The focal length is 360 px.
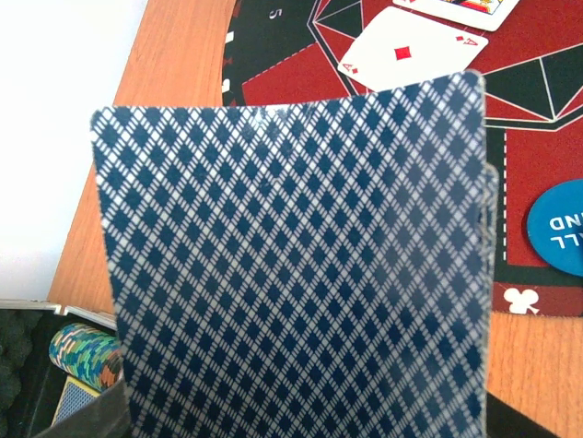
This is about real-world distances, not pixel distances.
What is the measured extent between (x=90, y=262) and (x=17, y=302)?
93mm

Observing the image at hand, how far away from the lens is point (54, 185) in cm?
42.0

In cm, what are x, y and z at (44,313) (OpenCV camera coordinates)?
(-22.3, 8.5, 32.0)

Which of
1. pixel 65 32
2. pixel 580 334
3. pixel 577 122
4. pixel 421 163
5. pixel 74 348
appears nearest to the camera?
pixel 421 163

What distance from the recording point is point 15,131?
0.381m

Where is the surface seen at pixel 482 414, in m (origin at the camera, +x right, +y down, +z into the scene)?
(0.029, 0.030, 0.055)

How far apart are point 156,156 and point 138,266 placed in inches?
0.69

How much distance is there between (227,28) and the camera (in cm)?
37.0

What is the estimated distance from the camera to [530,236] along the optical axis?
18.4 cm

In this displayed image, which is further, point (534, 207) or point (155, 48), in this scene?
point (155, 48)

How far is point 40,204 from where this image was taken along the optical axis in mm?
410

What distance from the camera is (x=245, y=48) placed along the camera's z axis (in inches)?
13.51

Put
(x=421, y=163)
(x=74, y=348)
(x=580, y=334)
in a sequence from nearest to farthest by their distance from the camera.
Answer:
(x=421, y=163), (x=580, y=334), (x=74, y=348)

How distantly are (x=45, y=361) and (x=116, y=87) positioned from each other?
34.0 centimetres

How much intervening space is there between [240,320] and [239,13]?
1.248ft

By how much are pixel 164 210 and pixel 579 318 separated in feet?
0.654

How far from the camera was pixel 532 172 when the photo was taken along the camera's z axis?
194 mm

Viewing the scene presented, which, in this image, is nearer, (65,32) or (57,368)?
(57,368)

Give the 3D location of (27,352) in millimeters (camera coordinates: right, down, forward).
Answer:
(-234, 118, 313)

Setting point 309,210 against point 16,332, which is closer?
point 309,210

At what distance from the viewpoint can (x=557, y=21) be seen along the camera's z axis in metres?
0.208

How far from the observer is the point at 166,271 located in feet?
0.189

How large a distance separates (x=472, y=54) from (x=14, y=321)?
40.4 cm
